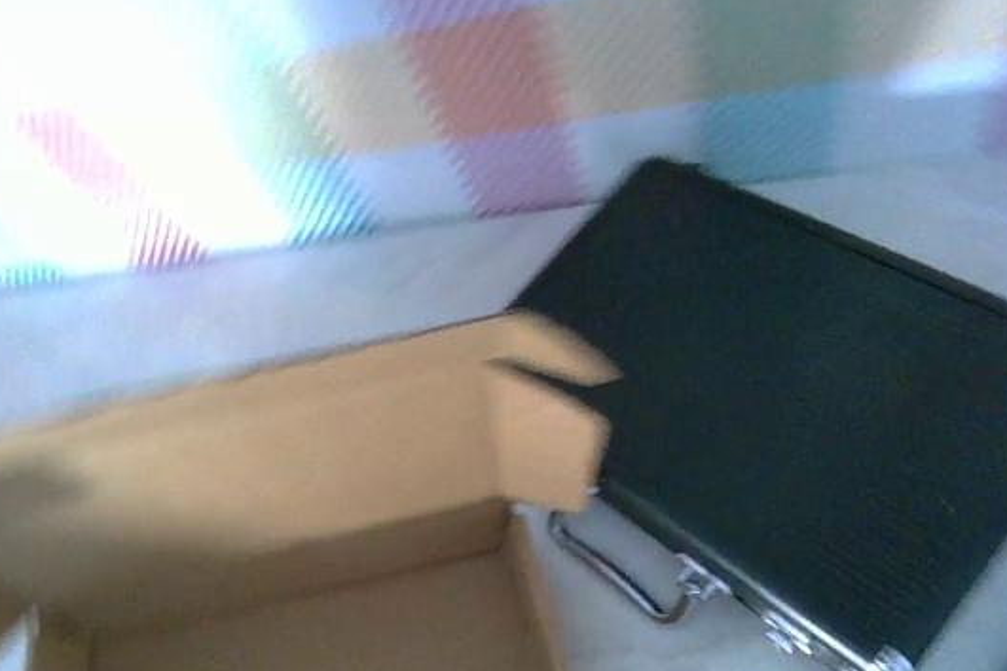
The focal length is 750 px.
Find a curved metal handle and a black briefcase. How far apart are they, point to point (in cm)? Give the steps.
Curved metal handle: at (636, 596), depth ≈ 43.1 cm
Black briefcase: at (839, 417), depth ≈ 38.0 cm
Offset across the image ≈ 13.8 cm
Depth offset = 43.1 − 38.0 = 5.1 cm
Total distance = √(offset across the image² + depth offset²) = √(13.8² + 5.1²) = 14.7 cm
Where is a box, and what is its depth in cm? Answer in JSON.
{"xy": [300, 531], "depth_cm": 39.6}
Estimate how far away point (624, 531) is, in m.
0.46
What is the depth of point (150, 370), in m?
0.65
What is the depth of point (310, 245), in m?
0.65
